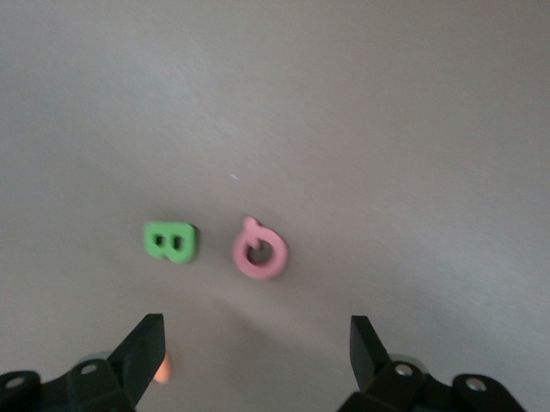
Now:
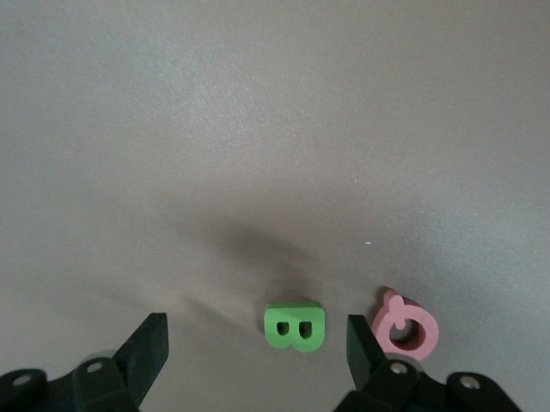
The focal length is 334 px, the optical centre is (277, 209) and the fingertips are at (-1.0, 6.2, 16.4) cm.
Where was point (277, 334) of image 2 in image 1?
[154, 245]
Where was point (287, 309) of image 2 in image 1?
[163, 224]
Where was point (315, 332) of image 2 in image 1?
[185, 247]
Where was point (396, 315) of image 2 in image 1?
[252, 236]
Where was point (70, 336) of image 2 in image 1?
out of view
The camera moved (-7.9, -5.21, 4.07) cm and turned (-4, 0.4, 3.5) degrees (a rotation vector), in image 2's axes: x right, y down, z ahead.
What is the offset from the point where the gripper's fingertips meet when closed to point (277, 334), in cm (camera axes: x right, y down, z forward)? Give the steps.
Match in image 1: (154, 245)
Lens distortion: small
Corrected for the turn = (154, 245) rotated by (4, -0.4, -3.5) degrees = (154, 229)
Shift in x = 154 − 277 = -123 px
Pixels from centre = 154 − 277 = -123 px
Depth = (focal length × move right − pixels from centre × move ahead) / shift = (334 × (-7.9) − (-123) × 4.07) / (-123) = (-2638.6 − (-500.61)) / (-123) = -2137.99 / (-123) = 17.4 cm
Right of the camera = (x − centre x) × depth / focal length = (277 − 277) × 17.4 / 334 = 0.0 cm
Down from the camera = (y − centre y) × depth / focal length = (334 − 209) × 17.4 / 334 = 6.5 cm
From the fingertips = (right, down, depth) − fingertips = (0.0, 6.5, 17.4) − (-1.0, 6.2, 16.4) = (1.0, 0.3, 1.0) cm
Between the fingers? maybe
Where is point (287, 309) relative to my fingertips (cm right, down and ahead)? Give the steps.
Match in image 1: (163, 224)
Lens distortion: small
Corrected for the turn = (163, 224) rotated by (4, -0.4, -3.5) degrees = (161, 208)
Shift in x = 161 − 287 = -126 px
Pixels from centre = 161 − 277 = -116 px
Depth = (focal length × move right − pixels from centre × move ahead) / shift = (334 × (-7.9) − (-116) × 4.07) / (-126) = (-2638.6 − (-472.12)) / (-126) = -2166.48 / (-126) = 17.2 cm
Right of the camera = (x − centre x) × depth / focal length = (287 − 277) × 17.2 / 334 = 0.5 cm
Down from the camera = (y − centre y) × depth / focal length = (309 − 209) × 17.2 / 334 = 5.1 cm
From the fingertips = (right, down, depth) − fingertips = (0.5, 5.1, 17.2) − (-1.0, 6.2, 16.4) = (1.5, -1.1, 0.8) cm
Between the fingers? maybe
